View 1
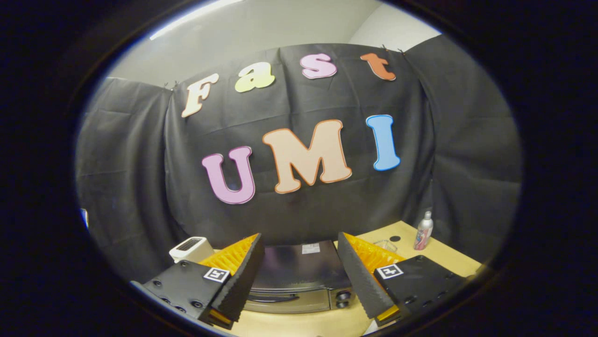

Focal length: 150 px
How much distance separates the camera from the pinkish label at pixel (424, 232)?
399 millimetres
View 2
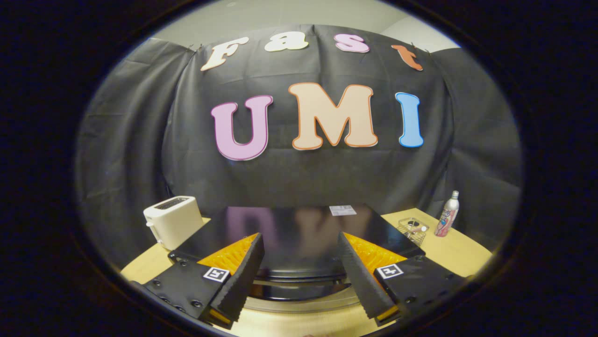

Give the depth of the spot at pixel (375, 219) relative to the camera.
239 millimetres
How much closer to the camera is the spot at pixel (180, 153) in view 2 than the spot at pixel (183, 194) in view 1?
101 millimetres
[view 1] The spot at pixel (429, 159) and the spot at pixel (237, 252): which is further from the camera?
the spot at pixel (429, 159)
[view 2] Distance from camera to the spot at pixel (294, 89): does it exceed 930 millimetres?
no
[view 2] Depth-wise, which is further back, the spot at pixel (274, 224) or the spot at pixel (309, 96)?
the spot at pixel (309, 96)
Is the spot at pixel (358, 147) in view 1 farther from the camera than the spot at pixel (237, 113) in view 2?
yes
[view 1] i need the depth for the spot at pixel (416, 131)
646 millimetres
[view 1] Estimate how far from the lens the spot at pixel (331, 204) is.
706 millimetres
